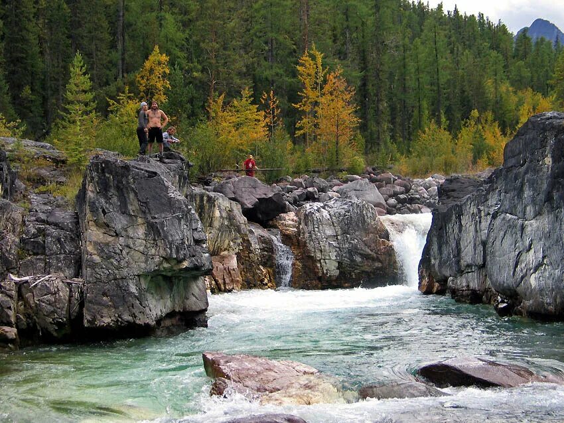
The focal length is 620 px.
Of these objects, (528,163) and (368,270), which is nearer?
(528,163)

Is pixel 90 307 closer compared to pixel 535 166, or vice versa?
pixel 90 307

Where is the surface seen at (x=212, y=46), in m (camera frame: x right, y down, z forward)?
(-4.47, -10.68, 40.19)

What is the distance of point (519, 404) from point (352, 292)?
38.9 ft

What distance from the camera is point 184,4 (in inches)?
1945

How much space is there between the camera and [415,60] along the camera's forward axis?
58875 mm

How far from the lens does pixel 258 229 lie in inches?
853

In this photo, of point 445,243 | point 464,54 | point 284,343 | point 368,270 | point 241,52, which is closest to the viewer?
point 284,343

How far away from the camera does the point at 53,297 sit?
1230 cm

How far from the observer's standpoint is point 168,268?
524 inches

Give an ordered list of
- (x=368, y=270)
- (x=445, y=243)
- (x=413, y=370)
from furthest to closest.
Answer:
(x=368, y=270)
(x=445, y=243)
(x=413, y=370)

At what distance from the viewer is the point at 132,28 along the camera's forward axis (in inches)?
1860

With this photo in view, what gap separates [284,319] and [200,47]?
33879 millimetres

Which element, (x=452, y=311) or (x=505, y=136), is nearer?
(x=452, y=311)

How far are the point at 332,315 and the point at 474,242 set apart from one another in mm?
4619

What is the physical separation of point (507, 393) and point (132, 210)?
8.28 metres

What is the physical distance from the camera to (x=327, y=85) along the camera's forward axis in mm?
38719

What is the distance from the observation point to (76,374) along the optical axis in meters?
10.1

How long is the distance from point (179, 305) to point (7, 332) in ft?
11.9

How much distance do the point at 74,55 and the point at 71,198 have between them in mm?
28047

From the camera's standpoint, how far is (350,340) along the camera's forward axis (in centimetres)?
1258

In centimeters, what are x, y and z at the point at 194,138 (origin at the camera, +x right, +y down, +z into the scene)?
(-381, -320, 2722)

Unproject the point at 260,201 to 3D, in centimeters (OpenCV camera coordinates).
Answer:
(-77, -34, 2222)
